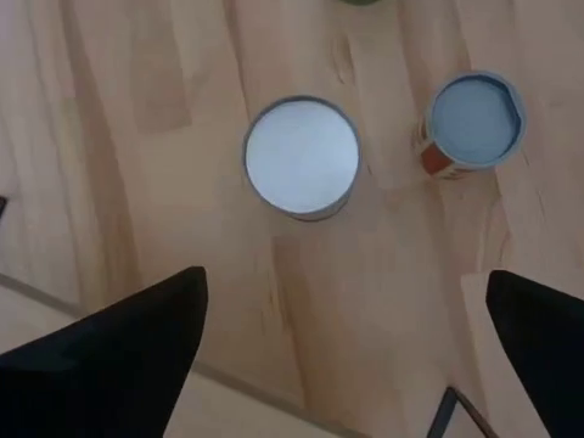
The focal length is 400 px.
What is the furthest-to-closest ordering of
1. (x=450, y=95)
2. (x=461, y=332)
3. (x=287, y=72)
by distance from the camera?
(x=287, y=72) > (x=461, y=332) > (x=450, y=95)

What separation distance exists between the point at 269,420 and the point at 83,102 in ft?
0.98

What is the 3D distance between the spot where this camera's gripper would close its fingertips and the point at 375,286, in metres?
0.21

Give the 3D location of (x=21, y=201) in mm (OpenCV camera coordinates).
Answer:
(-222, -14, 338)

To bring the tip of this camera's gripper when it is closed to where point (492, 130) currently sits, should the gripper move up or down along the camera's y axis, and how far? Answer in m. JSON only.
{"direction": "up", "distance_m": 0.080}

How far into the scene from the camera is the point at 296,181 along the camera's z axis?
219mm

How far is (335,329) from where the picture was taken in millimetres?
308

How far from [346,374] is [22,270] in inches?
10.82

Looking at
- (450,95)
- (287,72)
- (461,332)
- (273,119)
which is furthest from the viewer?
(287,72)

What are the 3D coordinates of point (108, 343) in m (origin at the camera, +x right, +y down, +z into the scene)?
(-0.030, 0.020, 0.066)

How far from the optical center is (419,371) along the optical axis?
0.30 metres

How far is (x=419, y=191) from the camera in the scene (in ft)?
1.01

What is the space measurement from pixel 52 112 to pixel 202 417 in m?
0.29

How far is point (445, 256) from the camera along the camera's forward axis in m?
0.30

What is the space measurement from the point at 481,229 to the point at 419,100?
114 mm

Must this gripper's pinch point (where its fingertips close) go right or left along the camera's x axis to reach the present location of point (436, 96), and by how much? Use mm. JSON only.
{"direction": "right", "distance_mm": 78}

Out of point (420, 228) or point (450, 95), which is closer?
point (450, 95)

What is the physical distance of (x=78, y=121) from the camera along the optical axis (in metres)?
0.34

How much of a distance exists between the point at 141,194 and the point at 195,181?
45 millimetres

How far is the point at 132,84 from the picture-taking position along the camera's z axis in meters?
0.34

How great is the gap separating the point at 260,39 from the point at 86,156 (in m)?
0.17

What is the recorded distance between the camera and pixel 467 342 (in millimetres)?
297

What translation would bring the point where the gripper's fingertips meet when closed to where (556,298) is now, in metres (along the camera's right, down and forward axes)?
(0.040, -0.003, -0.027)

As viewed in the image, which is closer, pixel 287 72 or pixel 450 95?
pixel 450 95

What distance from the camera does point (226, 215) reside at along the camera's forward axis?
0.32 meters

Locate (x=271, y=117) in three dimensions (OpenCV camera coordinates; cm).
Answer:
(-1.1, -5.7, 22.2)

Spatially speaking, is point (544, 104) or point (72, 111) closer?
point (544, 104)
